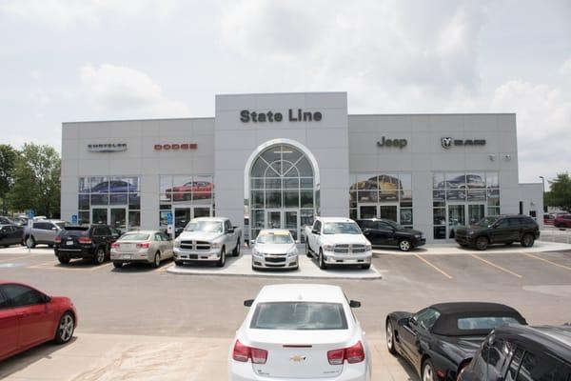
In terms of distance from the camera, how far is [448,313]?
18.7ft

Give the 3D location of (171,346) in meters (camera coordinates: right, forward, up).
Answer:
(-1.99, 7.33, -2.72)

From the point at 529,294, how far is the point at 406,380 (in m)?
8.75

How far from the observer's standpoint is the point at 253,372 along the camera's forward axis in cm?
430

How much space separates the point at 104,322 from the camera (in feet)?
29.8

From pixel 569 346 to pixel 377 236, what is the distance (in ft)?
66.8

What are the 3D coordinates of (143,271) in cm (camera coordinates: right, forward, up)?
(-557, 1639, -318)

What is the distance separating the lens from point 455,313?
5699mm

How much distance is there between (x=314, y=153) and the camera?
2538 centimetres

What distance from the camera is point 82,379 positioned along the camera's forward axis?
19.1 feet

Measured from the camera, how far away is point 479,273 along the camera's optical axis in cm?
1620

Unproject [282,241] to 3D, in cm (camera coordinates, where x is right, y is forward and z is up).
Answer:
(-14, 1728, -210)

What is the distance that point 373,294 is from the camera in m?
12.4

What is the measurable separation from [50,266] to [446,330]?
664 inches

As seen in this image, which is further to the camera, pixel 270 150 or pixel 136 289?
pixel 270 150

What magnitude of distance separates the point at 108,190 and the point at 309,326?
27990 millimetres

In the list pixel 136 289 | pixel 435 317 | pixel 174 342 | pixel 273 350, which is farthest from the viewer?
pixel 136 289

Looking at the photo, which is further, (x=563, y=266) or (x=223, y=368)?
(x=563, y=266)

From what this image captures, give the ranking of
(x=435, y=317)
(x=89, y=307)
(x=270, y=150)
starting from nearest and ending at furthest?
(x=435, y=317) → (x=89, y=307) → (x=270, y=150)

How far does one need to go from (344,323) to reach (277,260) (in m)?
11.3

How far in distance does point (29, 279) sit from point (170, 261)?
608cm

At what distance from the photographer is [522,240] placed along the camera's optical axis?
76.6ft

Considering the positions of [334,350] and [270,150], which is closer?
[334,350]
